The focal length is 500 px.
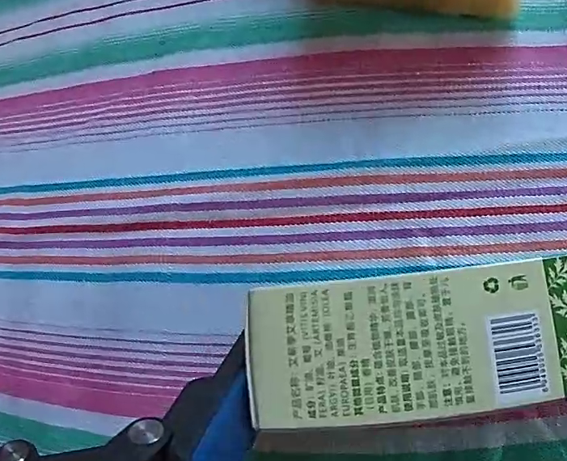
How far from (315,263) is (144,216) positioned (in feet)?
0.180

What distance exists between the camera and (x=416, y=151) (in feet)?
0.428

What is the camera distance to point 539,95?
0.410 ft

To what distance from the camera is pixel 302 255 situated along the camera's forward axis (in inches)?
5.15

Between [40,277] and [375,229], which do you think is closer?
[375,229]

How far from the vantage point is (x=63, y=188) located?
0.518 ft

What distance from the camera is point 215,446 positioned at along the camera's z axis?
3.34 inches

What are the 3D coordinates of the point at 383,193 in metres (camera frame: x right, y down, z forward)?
(0.027, -0.010, 0.130)

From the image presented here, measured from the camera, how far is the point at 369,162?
133 mm

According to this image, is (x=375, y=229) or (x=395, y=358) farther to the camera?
(x=375, y=229)

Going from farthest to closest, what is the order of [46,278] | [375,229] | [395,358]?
[46,278] → [375,229] → [395,358]

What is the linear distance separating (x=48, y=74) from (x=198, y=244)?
10.3 centimetres

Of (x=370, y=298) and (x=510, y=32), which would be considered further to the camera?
(x=510, y=32)

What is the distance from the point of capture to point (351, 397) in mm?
90

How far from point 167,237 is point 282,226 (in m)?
0.035

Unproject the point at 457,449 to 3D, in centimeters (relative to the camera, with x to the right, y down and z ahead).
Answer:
(3.9, 5.4, 10.7)

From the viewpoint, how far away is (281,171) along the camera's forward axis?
0.139 metres

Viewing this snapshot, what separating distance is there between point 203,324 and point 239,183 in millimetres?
41

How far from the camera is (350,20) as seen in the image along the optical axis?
148 millimetres

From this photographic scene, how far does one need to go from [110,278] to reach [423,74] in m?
0.111

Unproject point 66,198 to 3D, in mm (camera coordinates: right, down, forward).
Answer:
(-74, -9, 156)

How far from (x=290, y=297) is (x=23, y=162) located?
4.93 inches

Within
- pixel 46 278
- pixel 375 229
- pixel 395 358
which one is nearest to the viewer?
pixel 395 358
